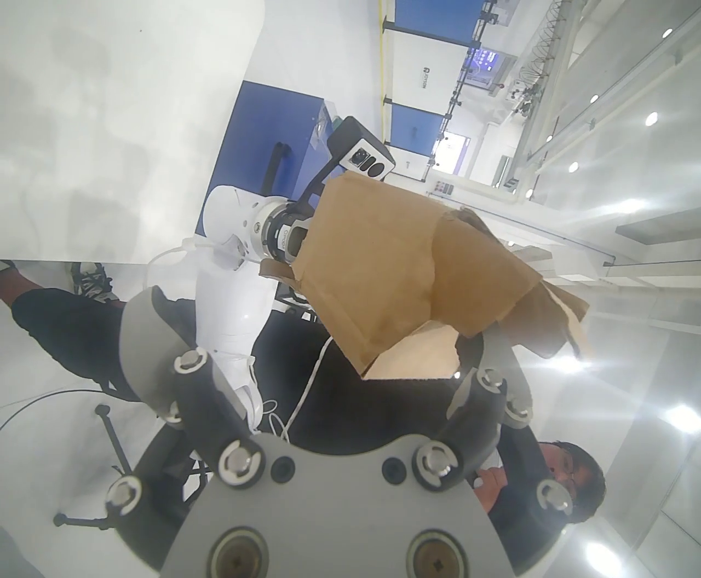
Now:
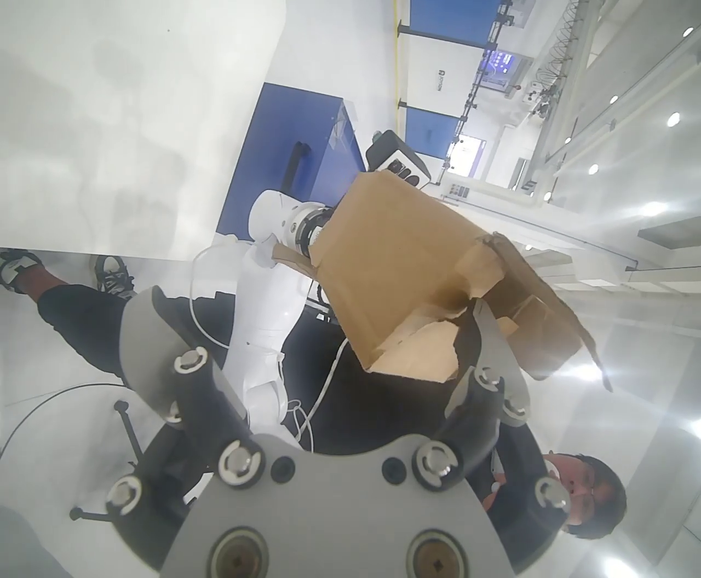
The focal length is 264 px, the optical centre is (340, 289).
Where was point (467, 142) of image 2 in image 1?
[452, 139]
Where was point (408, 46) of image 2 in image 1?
[393, 43]
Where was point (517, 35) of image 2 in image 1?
[501, 33]
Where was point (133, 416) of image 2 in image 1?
[115, 420]
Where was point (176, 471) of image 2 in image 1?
on the gripper
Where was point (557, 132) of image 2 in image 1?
[539, 130]
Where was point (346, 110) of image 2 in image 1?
[327, 111]
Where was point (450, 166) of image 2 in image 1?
[435, 163]
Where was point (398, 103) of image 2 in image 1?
[384, 99]
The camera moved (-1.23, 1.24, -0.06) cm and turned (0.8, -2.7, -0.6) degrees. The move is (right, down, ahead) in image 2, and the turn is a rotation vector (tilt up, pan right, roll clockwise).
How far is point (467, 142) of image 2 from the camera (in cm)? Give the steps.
Match in image 1: (452, 139)
Lens distortion: small
With the camera's turn undone = (452, 139) rotated by (-0.8, 2.7, 0.6) degrees = (468, 142)
Disparity in x = 468 - 467 = 1 px, too small to triangulate
Depth by eye ≈ 561.3 cm
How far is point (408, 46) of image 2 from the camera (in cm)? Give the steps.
Match in image 1: (393, 43)
Lens distortion: too large to triangulate
Depth by eye ≈ 335.9 cm
